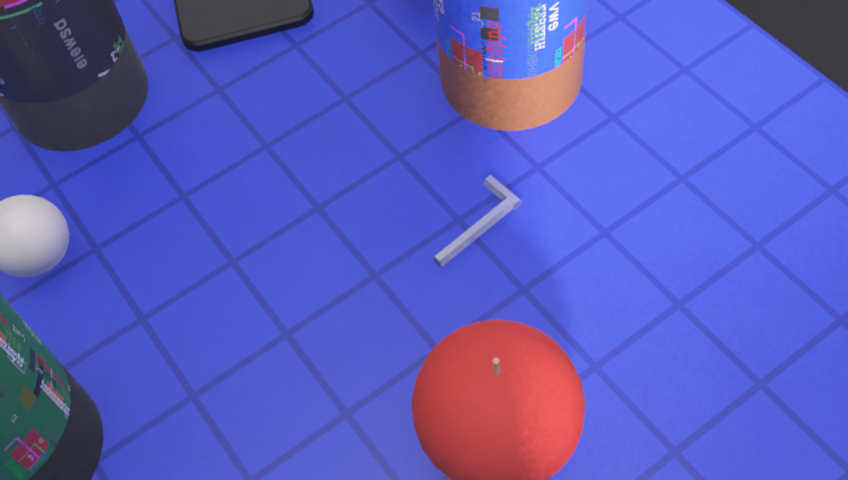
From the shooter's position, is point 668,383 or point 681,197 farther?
point 681,197

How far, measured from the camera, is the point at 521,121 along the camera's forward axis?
521 mm

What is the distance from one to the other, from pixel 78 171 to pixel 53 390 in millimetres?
166

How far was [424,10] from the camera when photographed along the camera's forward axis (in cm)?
57.8

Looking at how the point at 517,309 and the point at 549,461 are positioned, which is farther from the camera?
the point at 517,309

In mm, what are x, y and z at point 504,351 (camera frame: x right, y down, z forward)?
(31, 43, 391)

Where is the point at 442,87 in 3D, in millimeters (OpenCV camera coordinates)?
(10, -81, 542)

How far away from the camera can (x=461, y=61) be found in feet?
1.63

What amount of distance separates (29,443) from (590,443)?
22.7cm

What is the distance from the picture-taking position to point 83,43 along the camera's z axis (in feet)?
1.62

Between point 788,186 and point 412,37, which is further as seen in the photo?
point 412,37

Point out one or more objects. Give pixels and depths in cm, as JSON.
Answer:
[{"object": "hex key", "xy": [483, 222], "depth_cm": 49.1}]

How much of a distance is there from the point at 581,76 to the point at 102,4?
24.4cm

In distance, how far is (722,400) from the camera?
0.44 metres

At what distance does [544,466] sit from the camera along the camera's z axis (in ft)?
1.27

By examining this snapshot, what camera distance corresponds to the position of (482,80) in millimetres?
499

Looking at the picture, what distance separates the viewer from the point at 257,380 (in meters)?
0.46

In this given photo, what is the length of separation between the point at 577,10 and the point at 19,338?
0.924 feet
